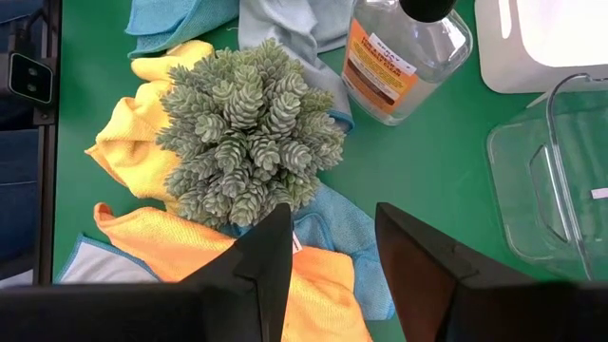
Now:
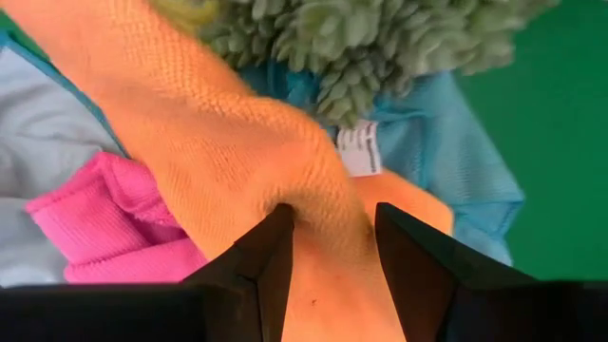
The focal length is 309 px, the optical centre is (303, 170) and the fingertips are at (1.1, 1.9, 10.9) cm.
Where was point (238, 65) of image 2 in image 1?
[217, 227]
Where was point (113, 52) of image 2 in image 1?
[168, 239]
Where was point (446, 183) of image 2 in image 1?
[344, 242]
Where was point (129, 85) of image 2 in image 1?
[176, 250]
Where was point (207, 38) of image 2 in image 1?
[202, 222]
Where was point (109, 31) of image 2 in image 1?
[168, 233]
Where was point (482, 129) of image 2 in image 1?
[357, 205]
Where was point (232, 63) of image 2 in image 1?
[214, 227]
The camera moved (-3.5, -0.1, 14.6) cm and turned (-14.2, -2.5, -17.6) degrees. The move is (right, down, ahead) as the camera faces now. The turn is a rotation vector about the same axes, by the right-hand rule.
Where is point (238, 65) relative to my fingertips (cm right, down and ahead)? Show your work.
Match in image 1: (217, 227)
Lens distortion: small
With the camera's turn undone = (217, 227) rotated by (14.2, 2.5, 17.6) degrees = (230, 125)
Disparity in y = 125 − 65 = 60 px
Pixels from centre = 125 − 170 = -45 px
Depth = (focal length × move down − pixels from centre × move ahead) / disparity = (309 × (-0.1) − (-45) × 14.6) / 60 = (-30.9 − (-657)) / 60 = 626.1 / 60 = 10.4 cm
Right of the camera = (x − centre x) × depth / focal length = (238 − 303) × 10.4 / 309 = -2.2 cm
Down from the camera = (y − centre y) × depth / focal length = (65 − 170) × 10.4 / 309 = -3.5 cm
From the fingertips = (right, down, depth) − fingertips = (-2.2, -3.5, 10.4) − (1.1, 1.9, 10.9) = (-3.3, -5.4, -0.5) cm
Would closing now pinch that exact spot? no
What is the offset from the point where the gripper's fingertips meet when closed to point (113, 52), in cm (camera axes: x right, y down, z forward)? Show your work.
Match in image 1: (168, 239)
Lens distortion: small
With the camera's turn undone = (168, 239) rotated by (14.2, 2.5, 17.6) degrees = (182, 121)
Disparity in x = 182 − 113 = 69 px
Pixels from centre = 182 − 303 = -121 px
Depth = (focal length × move right − pixels from centre × move ahead) / disparity = (309 × (-3.5) − (-121) × 14.6) / 69 = (-1081.5 − (-1766.6)) / 69 = 685.1 / 69 = 9.9 cm
Right of the camera = (x − centre x) × depth / focal length = (113 − 303) × 9.9 / 309 = -6.1 cm
Down from the camera = (y − centre y) × depth / focal length = (52 − 170) × 9.9 / 309 = -3.8 cm
From the fingertips = (right, down, depth) − fingertips = (-6.1, -3.8, 9.9) − (1.1, 1.9, 10.9) = (-7.2, -5.7, -1.0) cm
Would closing now pinch that exact spot? no
